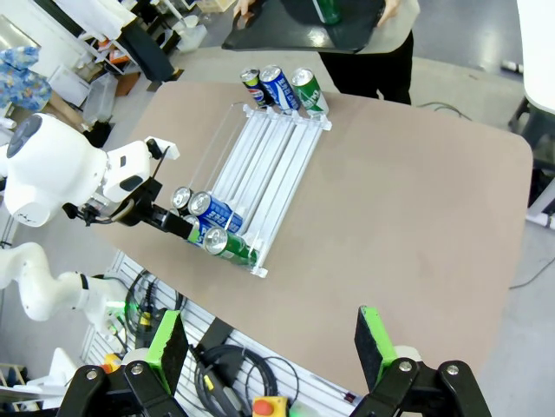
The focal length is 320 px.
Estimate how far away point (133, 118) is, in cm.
258.6
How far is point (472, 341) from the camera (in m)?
0.451
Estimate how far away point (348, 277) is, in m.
0.583
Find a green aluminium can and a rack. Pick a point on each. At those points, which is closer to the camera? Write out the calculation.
Green aluminium can: at (222, 243), depth ≈ 54.7 cm
Rack: at (258, 164), depth ≈ 74.4 cm
Compare the depths: 54.7 < 74.4
Answer: green aluminium can
